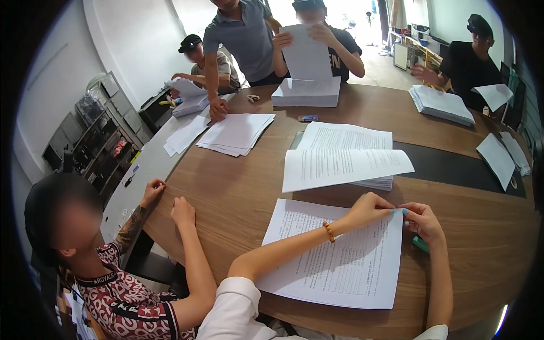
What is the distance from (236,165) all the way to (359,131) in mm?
439

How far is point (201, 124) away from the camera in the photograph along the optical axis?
2.857ft

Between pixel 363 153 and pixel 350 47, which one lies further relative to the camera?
pixel 350 47

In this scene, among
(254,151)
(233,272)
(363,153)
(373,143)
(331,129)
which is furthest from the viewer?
(254,151)

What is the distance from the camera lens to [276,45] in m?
0.661

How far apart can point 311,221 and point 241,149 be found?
400 millimetres

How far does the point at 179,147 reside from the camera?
0.800 meters

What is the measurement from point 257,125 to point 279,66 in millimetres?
405

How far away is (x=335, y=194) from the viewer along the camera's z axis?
437 mm

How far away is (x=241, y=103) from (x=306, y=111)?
1.348 feet

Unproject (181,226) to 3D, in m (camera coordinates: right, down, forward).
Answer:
(-0.281, 0.156, 0.430)

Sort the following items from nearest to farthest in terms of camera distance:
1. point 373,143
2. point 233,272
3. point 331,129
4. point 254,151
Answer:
1. point 233,272
2. point 373,143
3. point 331,129
4. point 254,151

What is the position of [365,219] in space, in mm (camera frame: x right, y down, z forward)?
(162, 90, 292)

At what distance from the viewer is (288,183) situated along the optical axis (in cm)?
40.3

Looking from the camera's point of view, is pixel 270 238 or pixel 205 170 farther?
pixel 205 170

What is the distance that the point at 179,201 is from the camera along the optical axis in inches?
18.98

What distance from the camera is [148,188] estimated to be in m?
0.584

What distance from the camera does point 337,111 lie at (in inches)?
26.15

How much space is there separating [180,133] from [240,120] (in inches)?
16.78

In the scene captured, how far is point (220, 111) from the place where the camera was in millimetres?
832

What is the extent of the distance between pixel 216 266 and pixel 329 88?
793 millimetres

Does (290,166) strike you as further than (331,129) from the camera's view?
No

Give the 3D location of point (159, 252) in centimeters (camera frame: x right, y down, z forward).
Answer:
(-104.5, 69.7, 113.8)
